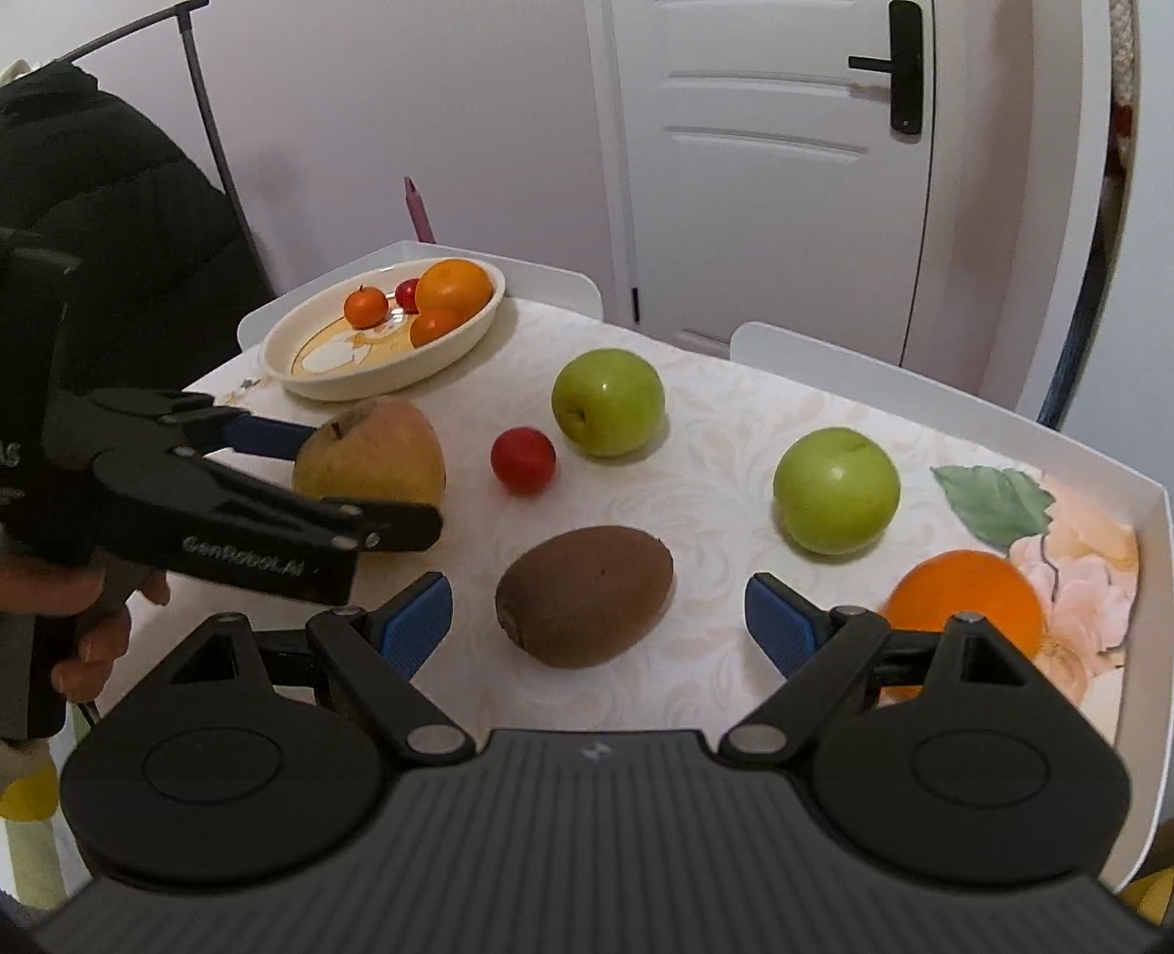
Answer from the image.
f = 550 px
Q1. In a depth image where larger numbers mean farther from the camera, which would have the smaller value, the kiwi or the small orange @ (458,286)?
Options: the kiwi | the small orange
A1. the kiwi

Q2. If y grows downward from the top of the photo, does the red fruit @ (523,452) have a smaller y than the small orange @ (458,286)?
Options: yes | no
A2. no

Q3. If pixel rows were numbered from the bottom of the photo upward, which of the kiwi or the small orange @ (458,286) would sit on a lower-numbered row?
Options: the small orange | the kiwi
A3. the kiwi

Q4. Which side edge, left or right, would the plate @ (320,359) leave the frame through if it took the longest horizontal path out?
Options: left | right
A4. right

